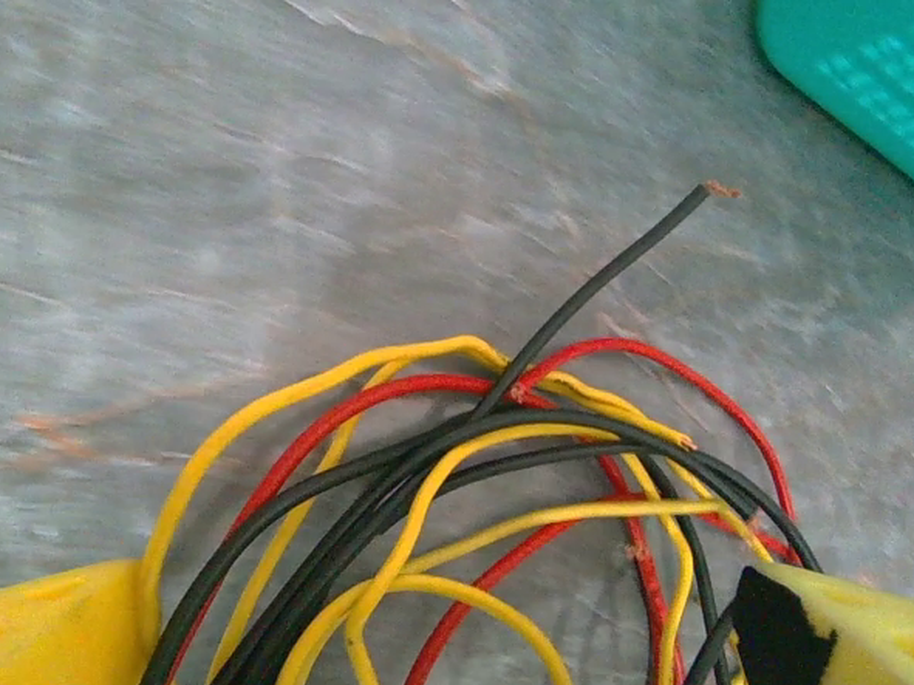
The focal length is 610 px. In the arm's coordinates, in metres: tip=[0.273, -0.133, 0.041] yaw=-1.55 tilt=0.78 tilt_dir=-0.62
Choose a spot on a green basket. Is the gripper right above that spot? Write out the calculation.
Green basket: pixel (863, 78)
Going straight down, the gripper lands at: (400, 581)
Offset right in the picture ~ 0.153 m
Offset up in the picture ~ 0.138 m
Picture right, in the arm's axes = (cos(yaw), sin(yaw)) = (cos(-1.55), sin(-1.55)) = (0.021, -1.000)
Picture up, in the arm's axes = (-sin(yaw), cos(yaw)) = (1.000, 0.021)
Move = offset right * picture right + offset up * picture up = 0.153 * (0.021, -1.000) + 0.138 * (1.000, 0.021) = (0.141, -0.150) m
Target = tip + move = (0.273, -0.133) + (0.141, -0.150) = (0.414, -0.283) m
Distance to move = sqrt(0.141**2 + (-0.150)**2) = 0.206 m
Lined up (within 0.02 m)? 0.206 >= 0.02, so no
